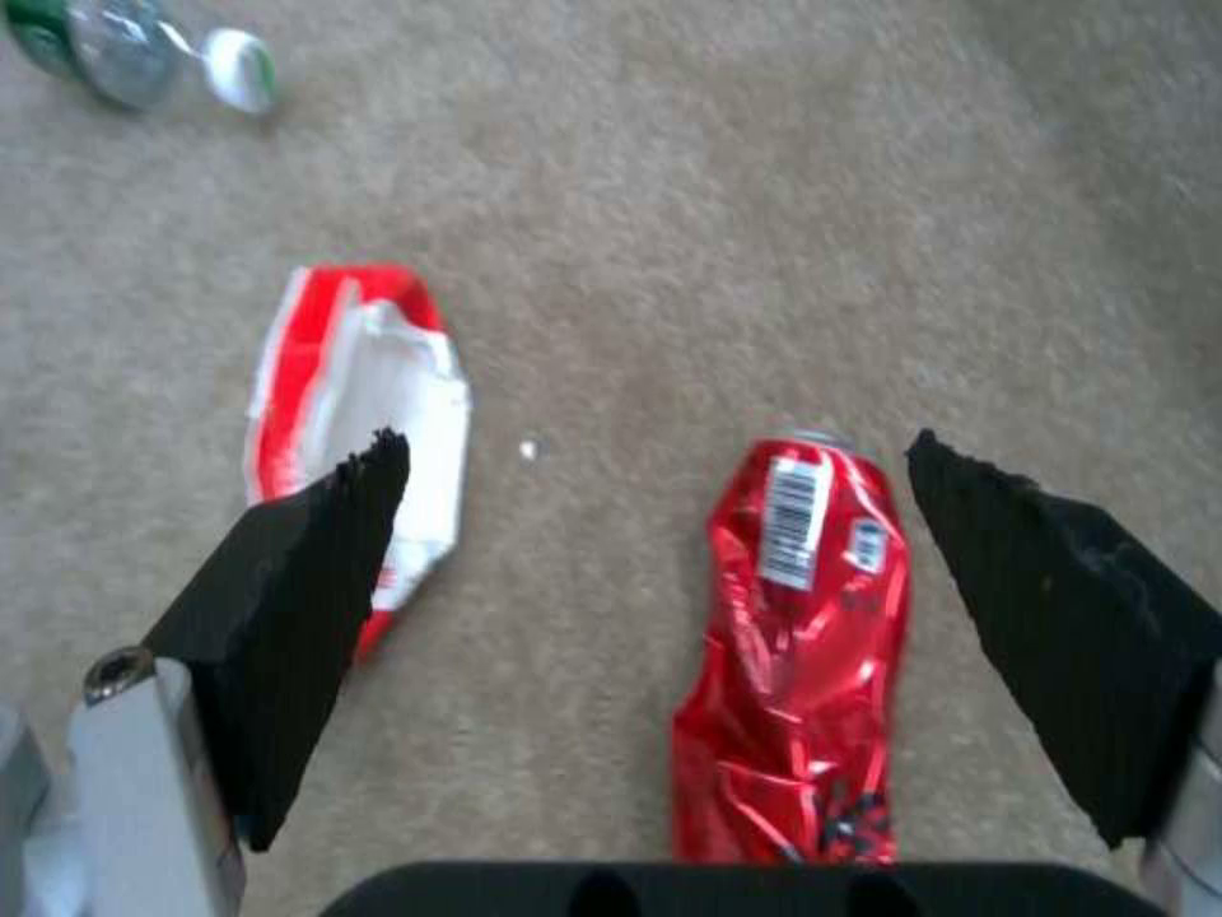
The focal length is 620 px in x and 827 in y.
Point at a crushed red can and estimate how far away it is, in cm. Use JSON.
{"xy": [783, 724], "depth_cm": 19.7}
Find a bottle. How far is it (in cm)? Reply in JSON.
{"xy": [125, 49], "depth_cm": 35.1}
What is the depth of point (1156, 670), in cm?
7.3
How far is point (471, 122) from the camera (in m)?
0.35
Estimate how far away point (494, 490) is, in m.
0.28
